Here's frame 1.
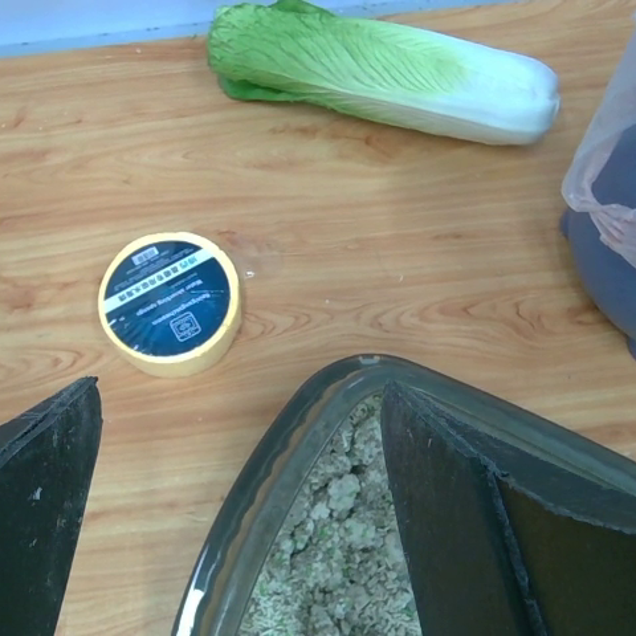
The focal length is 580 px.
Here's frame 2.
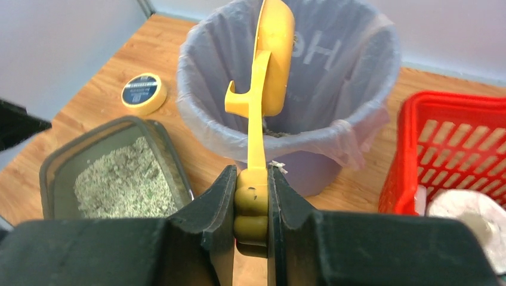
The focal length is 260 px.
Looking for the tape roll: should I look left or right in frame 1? Left
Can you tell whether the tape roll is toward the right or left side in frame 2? Left
